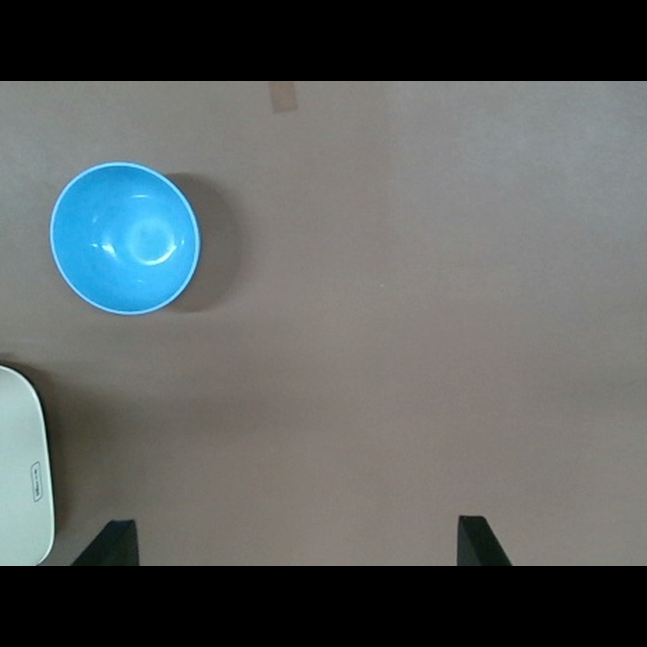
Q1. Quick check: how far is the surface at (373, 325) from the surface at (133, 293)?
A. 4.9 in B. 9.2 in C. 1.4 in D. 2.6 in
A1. B.

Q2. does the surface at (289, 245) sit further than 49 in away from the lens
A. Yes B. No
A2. B.

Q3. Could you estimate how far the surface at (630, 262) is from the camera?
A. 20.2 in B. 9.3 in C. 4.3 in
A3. A.

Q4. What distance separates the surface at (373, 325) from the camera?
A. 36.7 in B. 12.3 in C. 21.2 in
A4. C.

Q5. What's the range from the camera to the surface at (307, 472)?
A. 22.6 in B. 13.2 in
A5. A.

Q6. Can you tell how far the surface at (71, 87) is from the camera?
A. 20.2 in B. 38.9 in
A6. A.

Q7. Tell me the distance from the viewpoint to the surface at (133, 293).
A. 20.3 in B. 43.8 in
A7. A.

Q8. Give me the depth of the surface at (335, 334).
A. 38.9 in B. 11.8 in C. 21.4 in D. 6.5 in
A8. C.

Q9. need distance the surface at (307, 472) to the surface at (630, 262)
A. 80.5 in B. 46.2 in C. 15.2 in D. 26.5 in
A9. C.

